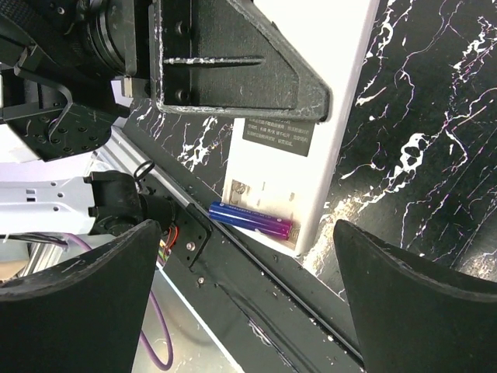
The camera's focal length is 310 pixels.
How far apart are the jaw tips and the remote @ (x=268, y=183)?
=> Straight-line range from the fingertips to the remote @ (x=268, y=183): 1 inch.
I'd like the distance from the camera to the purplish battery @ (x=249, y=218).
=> The purplish battery @ (x=249, y=218) is at a depth of 6 inches.
